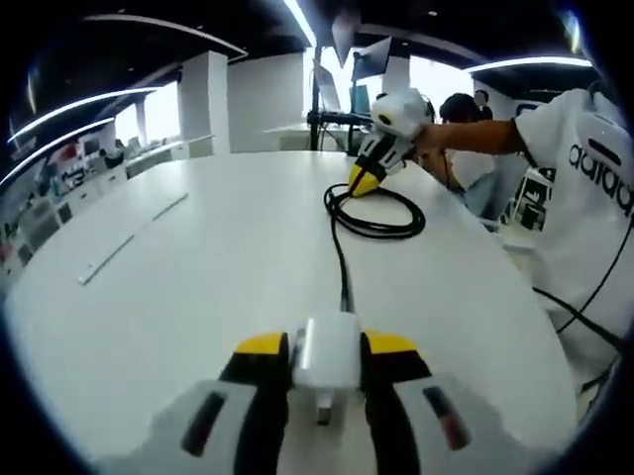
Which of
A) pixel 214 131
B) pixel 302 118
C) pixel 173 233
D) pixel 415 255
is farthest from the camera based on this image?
pixel 302 118

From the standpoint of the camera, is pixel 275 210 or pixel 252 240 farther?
pixel 275 210

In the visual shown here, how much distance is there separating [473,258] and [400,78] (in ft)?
16.638

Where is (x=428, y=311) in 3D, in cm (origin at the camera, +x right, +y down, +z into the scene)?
(9.0, 6.3, 15.2)

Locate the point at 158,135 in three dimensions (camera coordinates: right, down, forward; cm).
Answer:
(-405.8, -252.6, 355.4)

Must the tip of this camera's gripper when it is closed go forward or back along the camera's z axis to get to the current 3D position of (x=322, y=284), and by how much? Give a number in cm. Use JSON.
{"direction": "forward", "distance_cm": 5.7}

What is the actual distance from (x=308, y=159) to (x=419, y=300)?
54.2 cm

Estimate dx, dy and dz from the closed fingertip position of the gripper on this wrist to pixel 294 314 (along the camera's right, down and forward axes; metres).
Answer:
(-0.018, 0.010, 0.030)

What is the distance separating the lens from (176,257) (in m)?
0.204

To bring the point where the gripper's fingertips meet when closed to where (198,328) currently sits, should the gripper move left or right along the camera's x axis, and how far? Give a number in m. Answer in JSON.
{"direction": "left", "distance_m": 0.095}

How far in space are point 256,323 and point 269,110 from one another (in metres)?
5.134

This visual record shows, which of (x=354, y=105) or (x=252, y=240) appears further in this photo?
(x=354, y=105)

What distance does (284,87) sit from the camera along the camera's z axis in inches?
149.30

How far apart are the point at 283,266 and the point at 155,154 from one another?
3.030 metres

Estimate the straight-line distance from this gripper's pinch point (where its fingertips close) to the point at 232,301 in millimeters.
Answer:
82

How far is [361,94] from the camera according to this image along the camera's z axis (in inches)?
51.55

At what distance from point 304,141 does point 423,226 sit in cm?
193.3

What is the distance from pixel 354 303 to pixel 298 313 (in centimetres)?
4.6

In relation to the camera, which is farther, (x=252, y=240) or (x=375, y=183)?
(x=375, y=183)

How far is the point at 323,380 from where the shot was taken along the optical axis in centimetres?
7.6

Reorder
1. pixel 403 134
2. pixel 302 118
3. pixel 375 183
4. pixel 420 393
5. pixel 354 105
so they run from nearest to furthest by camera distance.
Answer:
pixel 420 393 → pixel 403 134 → pixel 375 183 → pixel 354 105 → pixel 302 118

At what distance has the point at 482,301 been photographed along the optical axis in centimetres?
15.3

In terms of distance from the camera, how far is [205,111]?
3059mm

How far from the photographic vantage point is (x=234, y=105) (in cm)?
413.4

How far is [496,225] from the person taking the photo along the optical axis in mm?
674

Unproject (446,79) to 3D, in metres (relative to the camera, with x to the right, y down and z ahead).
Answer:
(2.879, -3.617, 3.127)

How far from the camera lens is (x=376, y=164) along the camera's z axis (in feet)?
1.054
